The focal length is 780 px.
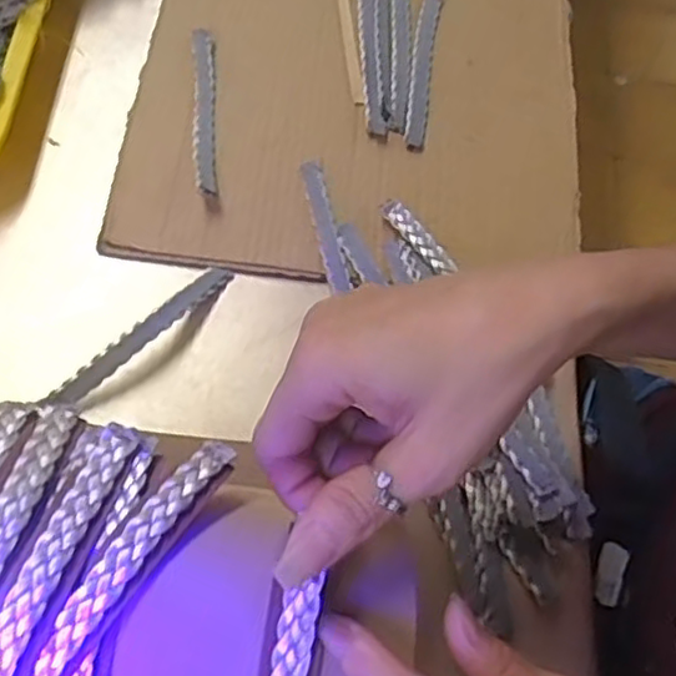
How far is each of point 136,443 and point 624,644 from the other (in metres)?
0.267

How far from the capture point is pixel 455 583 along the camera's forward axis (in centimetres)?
39.1

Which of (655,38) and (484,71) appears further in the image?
(655,38)

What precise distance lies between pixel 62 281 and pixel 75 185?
2.51 inches

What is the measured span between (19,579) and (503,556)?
0.235 metres

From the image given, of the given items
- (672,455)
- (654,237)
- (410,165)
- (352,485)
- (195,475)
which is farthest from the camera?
(654,237)

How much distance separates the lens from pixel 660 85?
1489mm

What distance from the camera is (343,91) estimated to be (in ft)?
1.623

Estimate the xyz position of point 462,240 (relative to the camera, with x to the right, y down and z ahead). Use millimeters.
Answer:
(74, -59, 463)

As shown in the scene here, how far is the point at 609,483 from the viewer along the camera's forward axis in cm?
45.4

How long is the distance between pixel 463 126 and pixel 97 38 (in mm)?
252

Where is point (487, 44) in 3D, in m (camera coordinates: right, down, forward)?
(0.104, -0.204, 0.522)

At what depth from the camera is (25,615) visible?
261mm

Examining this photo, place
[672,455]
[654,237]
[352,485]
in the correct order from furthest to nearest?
[654,237]
[672,455]
[352,485]

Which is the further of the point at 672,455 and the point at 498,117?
the point at 498,117

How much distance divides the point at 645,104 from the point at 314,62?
1.171 m

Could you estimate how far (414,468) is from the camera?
0.255 metres

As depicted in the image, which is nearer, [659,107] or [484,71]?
[484,71]

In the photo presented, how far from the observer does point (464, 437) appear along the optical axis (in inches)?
10.04

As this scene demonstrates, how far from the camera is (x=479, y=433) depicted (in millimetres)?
255

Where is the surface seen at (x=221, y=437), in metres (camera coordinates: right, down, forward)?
(-0.060, 0.050, 0.412)

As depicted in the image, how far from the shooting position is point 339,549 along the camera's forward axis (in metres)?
0.260

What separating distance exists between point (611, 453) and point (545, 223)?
0.460 ft
